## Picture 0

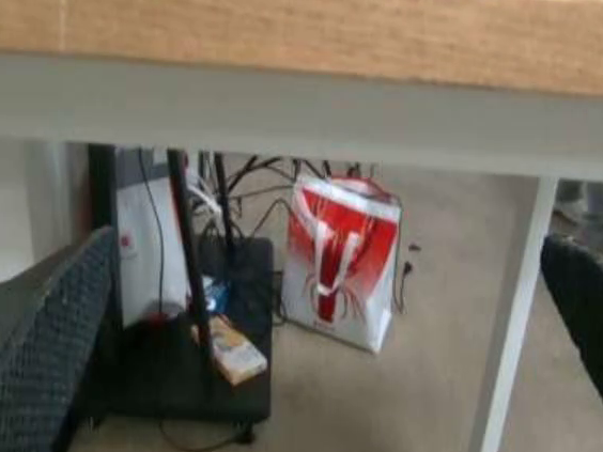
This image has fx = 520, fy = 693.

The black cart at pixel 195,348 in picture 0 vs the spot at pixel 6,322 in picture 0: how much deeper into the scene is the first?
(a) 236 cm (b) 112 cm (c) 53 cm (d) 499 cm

b

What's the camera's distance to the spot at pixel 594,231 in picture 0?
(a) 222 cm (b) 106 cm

a

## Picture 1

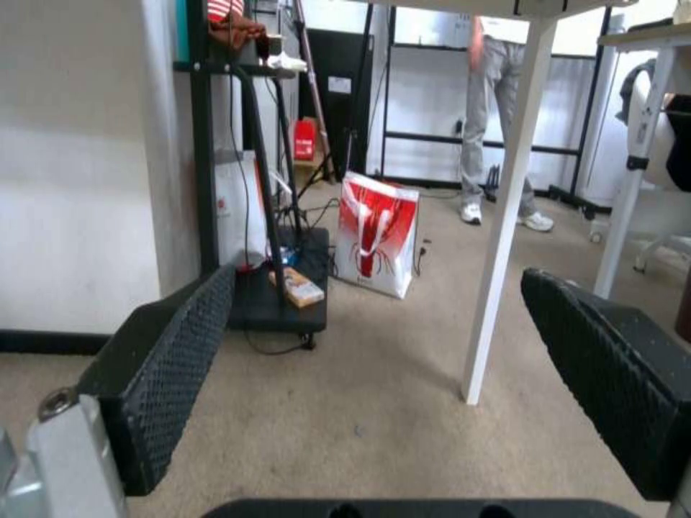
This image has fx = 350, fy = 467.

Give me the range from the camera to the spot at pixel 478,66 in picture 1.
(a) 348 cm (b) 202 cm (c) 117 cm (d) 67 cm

b

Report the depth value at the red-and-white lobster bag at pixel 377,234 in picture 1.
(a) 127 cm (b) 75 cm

a

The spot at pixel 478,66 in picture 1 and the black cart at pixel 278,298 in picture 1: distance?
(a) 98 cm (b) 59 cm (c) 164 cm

c

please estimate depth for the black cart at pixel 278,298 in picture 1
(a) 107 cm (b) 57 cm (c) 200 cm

a

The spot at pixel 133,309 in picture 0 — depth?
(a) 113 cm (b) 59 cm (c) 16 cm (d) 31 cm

a

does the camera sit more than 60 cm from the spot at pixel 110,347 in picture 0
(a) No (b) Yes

b

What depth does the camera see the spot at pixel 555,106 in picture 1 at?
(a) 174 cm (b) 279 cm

b

